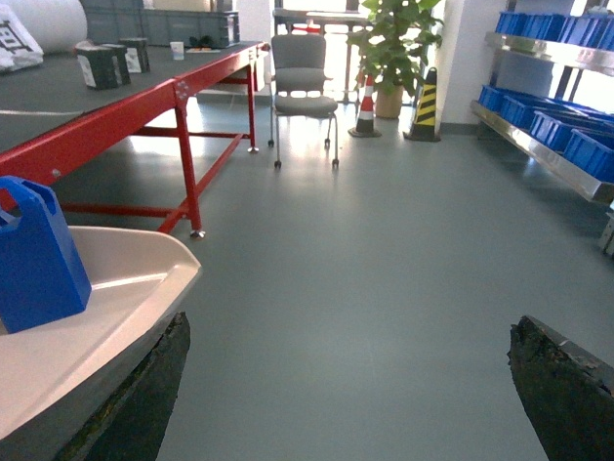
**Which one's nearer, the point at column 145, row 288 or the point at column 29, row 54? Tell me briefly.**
I'd say the point at column 145, row 288.

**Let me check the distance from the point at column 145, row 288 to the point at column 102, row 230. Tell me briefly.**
Roughly 0.054m.

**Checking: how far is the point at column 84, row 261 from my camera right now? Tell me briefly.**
About 0.287m.

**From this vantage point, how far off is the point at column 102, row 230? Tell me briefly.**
Close to 0.287m.

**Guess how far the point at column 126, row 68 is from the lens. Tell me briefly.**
It's roughly 1.536m from the lens.

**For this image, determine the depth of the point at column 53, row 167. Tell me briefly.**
Estimated at 0.978m.

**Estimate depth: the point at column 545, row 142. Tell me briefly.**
I'd estimate 2.548m.

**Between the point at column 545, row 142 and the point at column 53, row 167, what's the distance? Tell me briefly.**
They're about 2.739m apart.

